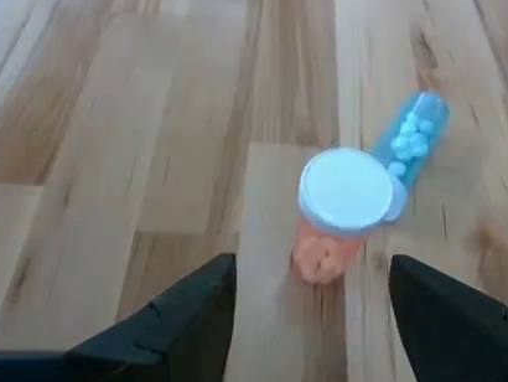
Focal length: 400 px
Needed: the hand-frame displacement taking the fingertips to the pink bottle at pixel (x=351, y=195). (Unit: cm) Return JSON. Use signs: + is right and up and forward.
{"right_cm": 0.9, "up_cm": 1.9, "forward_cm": 1.0}

